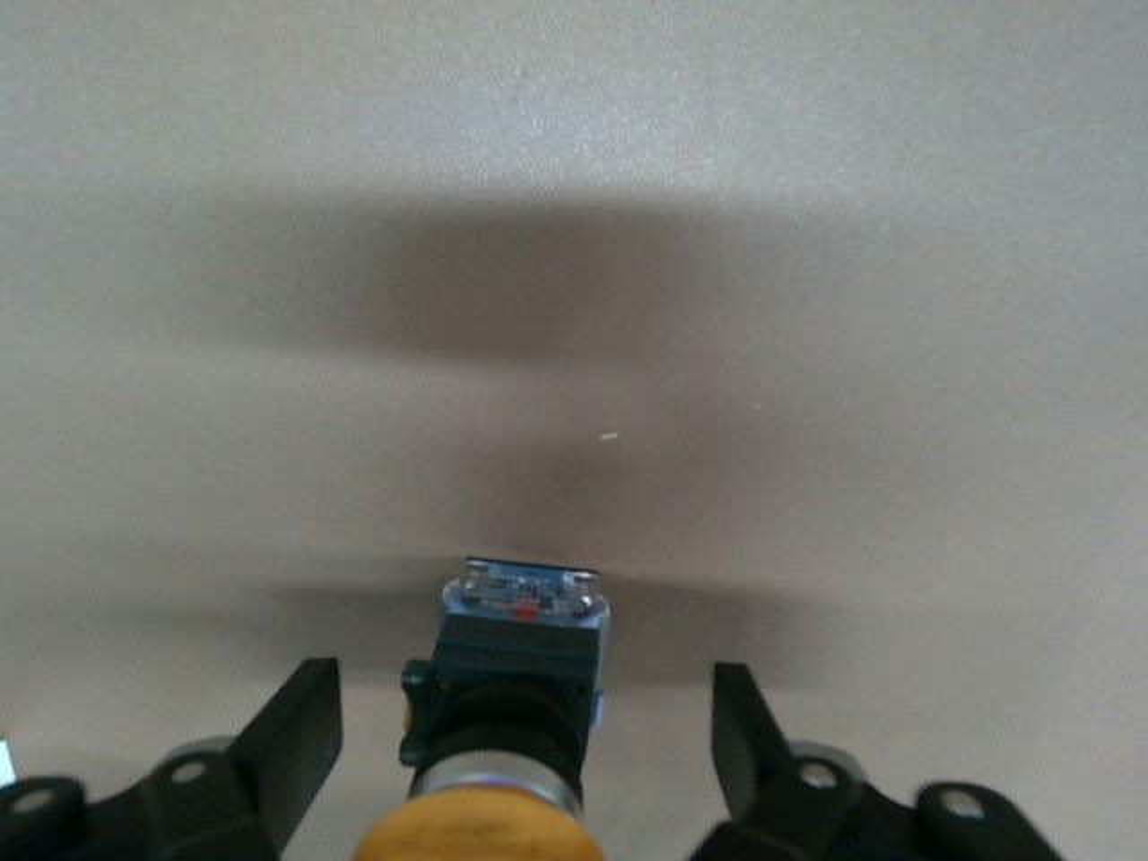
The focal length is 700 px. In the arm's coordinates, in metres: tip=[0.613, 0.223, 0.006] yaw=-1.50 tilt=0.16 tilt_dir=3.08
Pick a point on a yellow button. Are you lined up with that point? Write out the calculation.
Yellow button: pixel (519, 669)
Spot straight below the gripper: (536, 658)
Error right in the image ≈ 0.000 m
Error up in the image ≈ 0.023 m
Image right, in the arm's axes = (cos(yaw), sin(yaw)) = (cos(-1.50), sin(-1.50)) = (0.071, -0.997)
Image up, in the arm's axes = (-sin(yaw), cos(yaw)) = (0.997, 0.071)
Move = error right × image right + error up × image up = 0.000 × (0.071, -0.997) + 0.023 × (0.997, 0.071) = (0.023, 0.002) m
Target = tip + move = (0.613, 0.223) + (0.023, 0.002) = (0.636, 0.225) m
Distance to move = √(0.023² + 0.002²) = 0.023 m
Lined up (within 0.02 m)? 0.023 ≥ 0.02, so no
